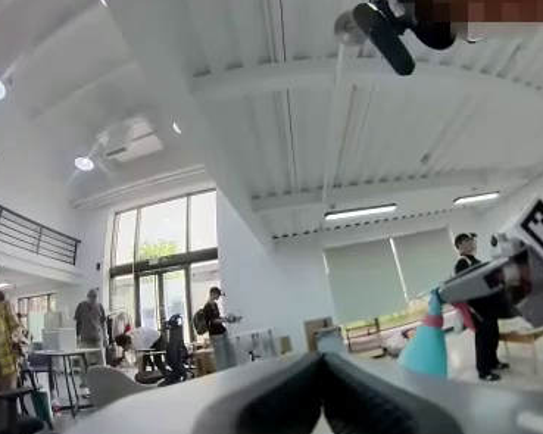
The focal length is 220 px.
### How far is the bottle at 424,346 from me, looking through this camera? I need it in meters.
0.21 meters.

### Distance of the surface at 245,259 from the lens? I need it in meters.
5.13 meters.

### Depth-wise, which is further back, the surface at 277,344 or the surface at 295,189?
The surface at 277,344.

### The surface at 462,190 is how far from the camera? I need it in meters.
3.72 meters.

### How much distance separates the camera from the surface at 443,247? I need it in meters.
4.66 meters.

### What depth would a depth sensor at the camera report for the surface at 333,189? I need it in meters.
3.25 meters.

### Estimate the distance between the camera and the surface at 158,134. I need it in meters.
5.26 meters.

